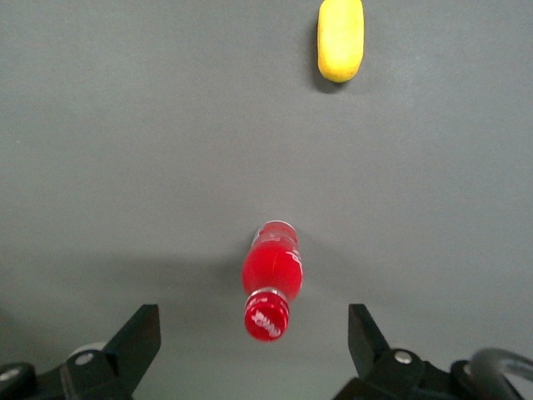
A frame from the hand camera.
hand lined up w/ the bottle to within 3.3 centimetres?
Answer: Yes
How far ahead of the fingertips, in the direction they point, is the bottle?
Answer: About 8.0 centimetres along the axis.
